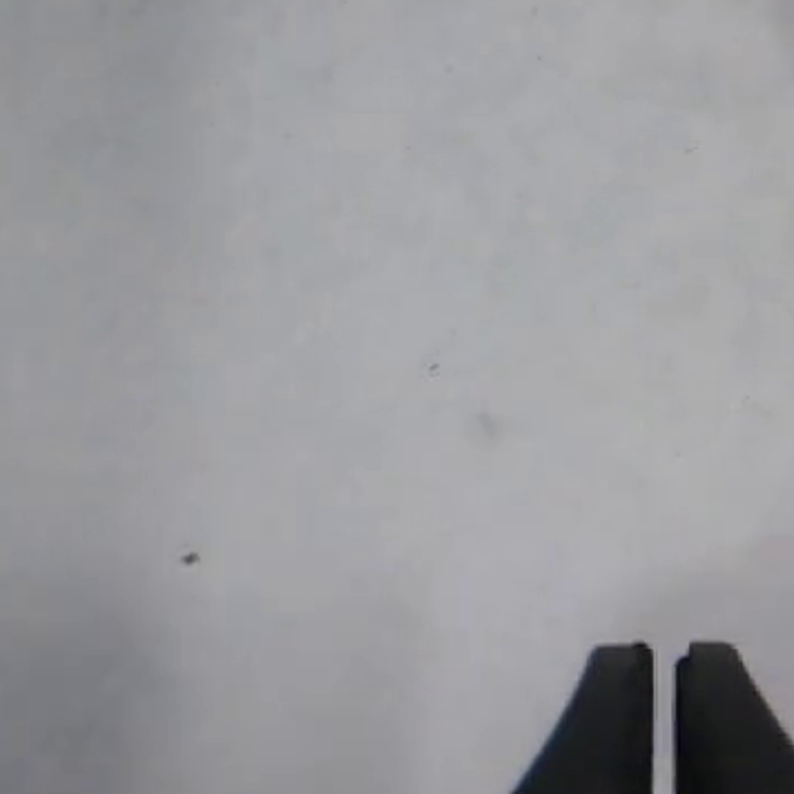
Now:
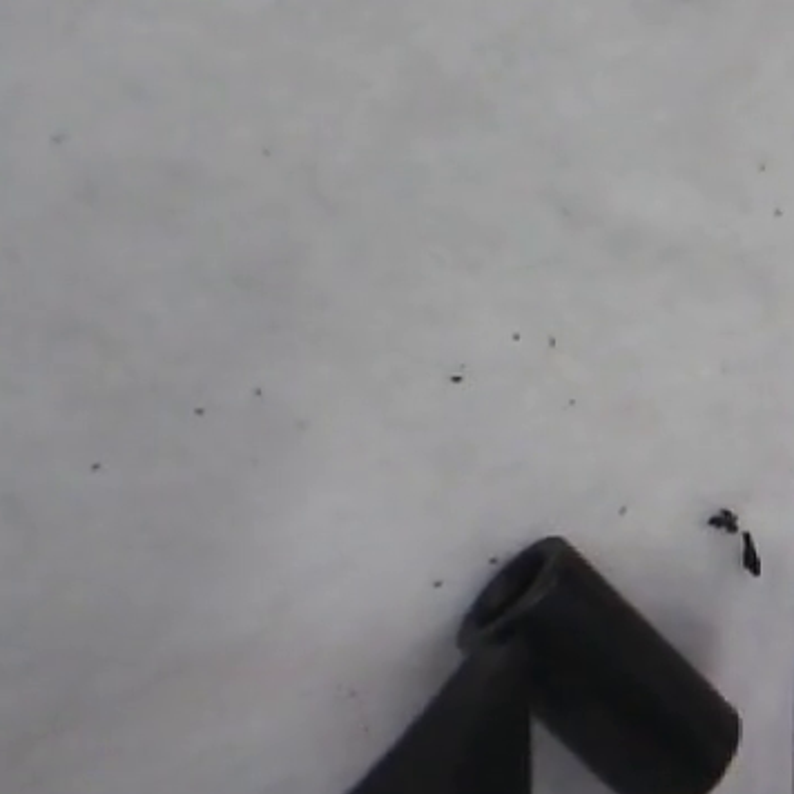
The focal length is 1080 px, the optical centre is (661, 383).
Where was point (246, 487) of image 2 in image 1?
[746, 448]
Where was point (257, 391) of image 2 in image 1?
[742, 395]
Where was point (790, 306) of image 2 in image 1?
out of view
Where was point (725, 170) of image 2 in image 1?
out of view
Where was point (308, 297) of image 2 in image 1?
[759, 340]
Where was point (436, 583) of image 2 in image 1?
out of view
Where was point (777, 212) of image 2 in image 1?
out of view
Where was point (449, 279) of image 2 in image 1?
out of view
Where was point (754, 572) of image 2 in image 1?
out of view
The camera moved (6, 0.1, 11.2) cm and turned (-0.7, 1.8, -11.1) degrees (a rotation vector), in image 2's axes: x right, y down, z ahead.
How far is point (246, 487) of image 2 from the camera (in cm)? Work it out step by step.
Match in image 1: (746, 448)
Lens distortion: small
Without the rotation = (746, 448) rotated by (0.7, -1.8, 11.1) degrees = (699, 447)
Shift in x = 699 - 246 = 453 px
Pixels from centre = 699 - 661 = 38 px
Depth = (focal length * move right - pixels from centre * move ahead) / shift = (1080 * 6 - 38 * 11.2) / 453 = (6480 - 425.6) / 453 = 6054.4 / 453 = 13.4 cm
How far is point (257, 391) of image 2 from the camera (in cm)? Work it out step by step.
Match in image 1: (742, 395)
Lens distortion: small
Without the rotation = (742, 395) rotated by (0.7, -1.8, 11.1) degrees = (706, 394)
Shift in x = 706 - 257 = 449 px
Pixels from centre = 706 - 661 = 45 px
Depth = (focal length * move right - pixels from centre * move ahead) / shift = (1080 * 6 - 45 * 11.2) / 449 = (6480 - 504) / 449 = 5976 / 449 = 13.3 cm
